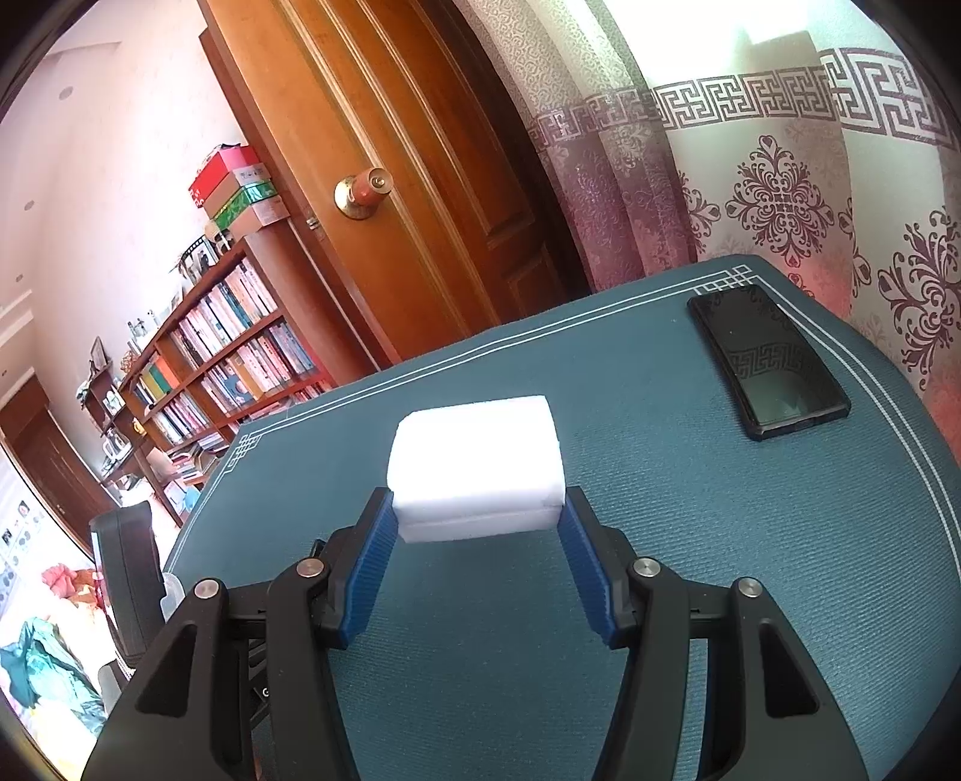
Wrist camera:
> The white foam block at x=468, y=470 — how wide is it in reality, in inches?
Around 2.3in
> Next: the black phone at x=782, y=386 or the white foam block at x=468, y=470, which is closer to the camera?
The white foam block
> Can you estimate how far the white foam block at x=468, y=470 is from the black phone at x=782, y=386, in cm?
Around 19.9cm
